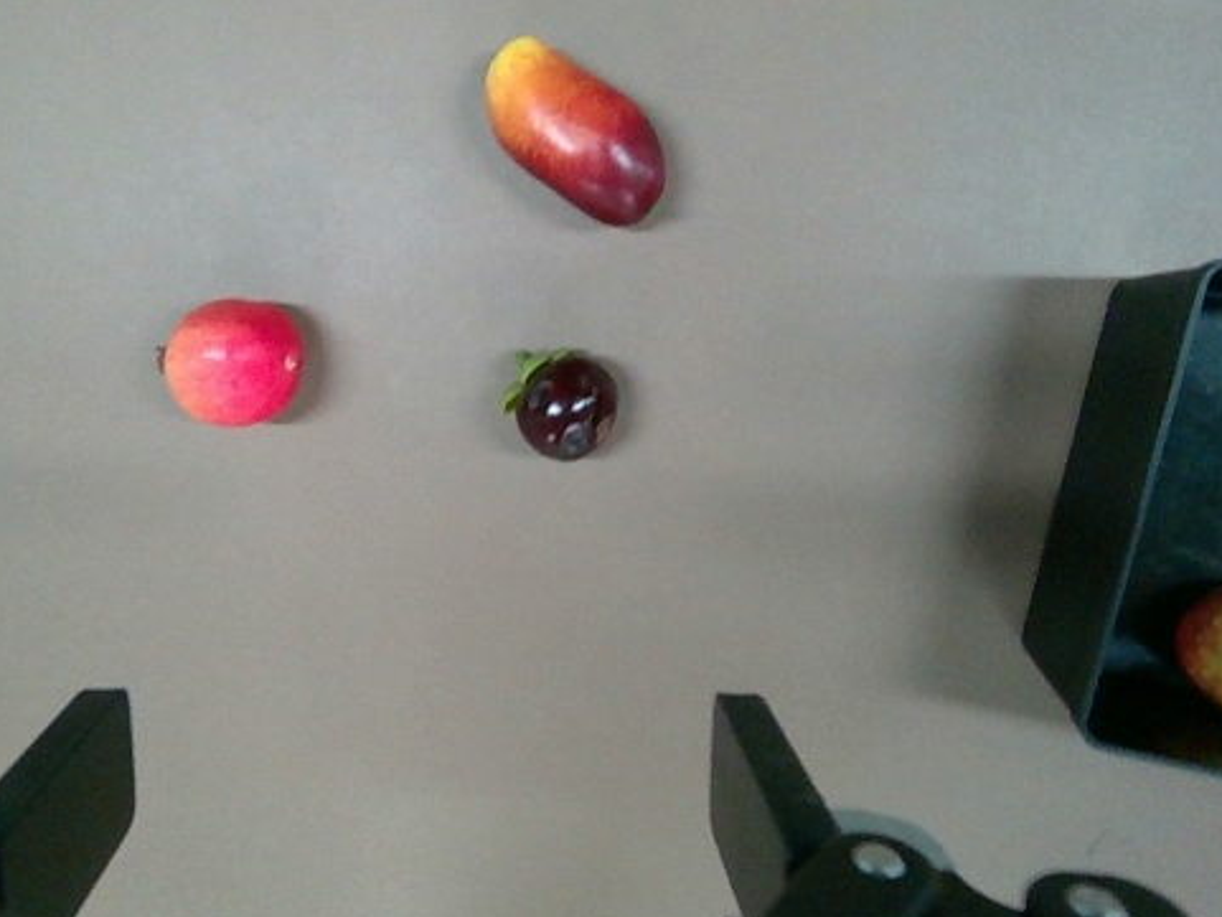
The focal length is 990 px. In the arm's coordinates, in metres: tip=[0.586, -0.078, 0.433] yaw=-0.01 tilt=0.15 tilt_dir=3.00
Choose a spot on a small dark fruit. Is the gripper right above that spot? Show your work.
Small dark fruit: at (562, 397)
Going straight down, the gripper lands at: (571, 435)
Gap right in the picture ≈ -0.004 m
Gap up in the picture ≈ 0.021 m
Picture right, in the arm's axes = (cos(yaw), sin(yaw)) = (cos(-0.01), sin(-0.01)) = (1.000, -0.010)
Picture up, in the arm's axes = (-sin(yaw), cos(yaw)) = (0.010, 1.000)
Move = gap right × picture right + gap up × picture up = -0.004 × (1.000, -0.010) + 0.021 × (0.010, 1.000) = (-0.004, 0.021) m
Goal = tip + move = (0.586, -0.078) + (-0.004, 0.021) = (0.582, -0.057) m
Length of the move = √((-0.004)² + 0.021²) = 0.021 m
Lined up (within 0.02 m)? 0.021 ≥ 0.02, so no
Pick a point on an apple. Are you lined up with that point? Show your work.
Apple: at (235, 354)
Going straight down, the gripper lands at: (571, 435)
Gap right in the picture ≈ -0.187 m
Gap up in the picture ≈ 0.047 m
Picture right, in the arm's axes = (cos(yaw), sin(yaw)) = (cos(-0.01), sin(-0.01)) = (1.000, -0.010)
Picture up, in the arm's axes = (-sin(yaw), cos(yaw)) = (0.010, 1.000)
Move = gap right × picture right + gap up × picture up = -0.187 × (1.000, -0.010) + 0.047 × (0.010, 1.000) = (-0.187, 0.049) m
Goal = tip + move = (0.586, -0.078) + (-0.187, 0.049) = (0.399, -0.029) m
Length of the move = √((-0.187)² + 0.049²) = 0.193 m
Lined up (within 0.02 m)? 0.193 ≥ 0.02, so no
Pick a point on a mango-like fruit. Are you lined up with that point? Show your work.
Mango-like fruit: at (562, 120)
Going straight down, the gripper lands at: (571, 435)
Gap right in the picture ≈ -0.002 m
Gap up in the picture ≈ 0.170 m
Picture right, in the arm's axes = (cos(yaw), sin(yaw)) = (cos(-0.01), sin(-0.01)) = (1.000, -0.010)
Picture up, in the arm's axes = (-sin(yaw), cos(yaw)) = (0.010, 1.000)
Move = gap right × picture right + gap up × picture up = -0.002 × (1.000, -0.010) + 0.170 × (0.010, 1.000) = (0.000, 0.170) m
Goal = tip + move = (0.586, -0.078) + (0.000, 0.170) = (0.586, 0.092) m
Length of the move = √(0.000² + 0.170²) = 0.170 m
Lined up (within 0.02 m)? 0.170 ≥ 0.02, so no
